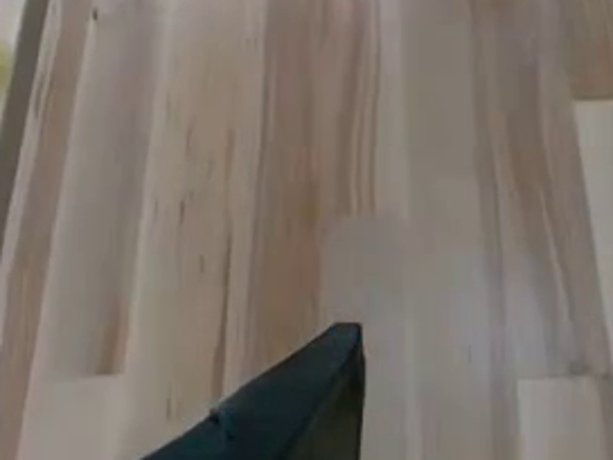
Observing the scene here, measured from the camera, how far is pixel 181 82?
40.6 centimetres

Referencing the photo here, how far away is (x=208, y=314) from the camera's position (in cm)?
35.0

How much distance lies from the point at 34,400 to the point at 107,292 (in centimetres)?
5.6

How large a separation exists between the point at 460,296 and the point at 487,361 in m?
0.033

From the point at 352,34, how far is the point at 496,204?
127 mm

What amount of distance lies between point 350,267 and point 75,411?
5.36 inches

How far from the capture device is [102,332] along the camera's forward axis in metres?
0.357

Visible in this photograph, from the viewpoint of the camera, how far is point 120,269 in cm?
36.8

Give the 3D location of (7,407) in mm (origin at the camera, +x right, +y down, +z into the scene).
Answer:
(-129, 79, 351)

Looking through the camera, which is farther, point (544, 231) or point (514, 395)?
point (544, 231)

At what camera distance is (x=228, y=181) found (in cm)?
37.6

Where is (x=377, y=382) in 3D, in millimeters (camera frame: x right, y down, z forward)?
(32, 67, 321)

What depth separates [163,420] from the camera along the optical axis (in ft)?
1.095

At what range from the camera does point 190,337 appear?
347mm

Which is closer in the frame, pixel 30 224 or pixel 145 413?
pixel 145 413

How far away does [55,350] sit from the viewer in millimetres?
358

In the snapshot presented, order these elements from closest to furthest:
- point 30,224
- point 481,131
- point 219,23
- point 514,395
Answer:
point 514,395, point 481,131, point 30,224, point 219,23

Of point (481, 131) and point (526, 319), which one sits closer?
point (526, 319)

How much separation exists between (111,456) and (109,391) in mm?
29

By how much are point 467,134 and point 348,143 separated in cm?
6.1

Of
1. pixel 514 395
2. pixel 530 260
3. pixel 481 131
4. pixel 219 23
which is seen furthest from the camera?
pixel 219 23

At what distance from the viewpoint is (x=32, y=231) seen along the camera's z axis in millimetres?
385

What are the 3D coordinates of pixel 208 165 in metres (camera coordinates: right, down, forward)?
(-0.047, -0.032, 0.382)
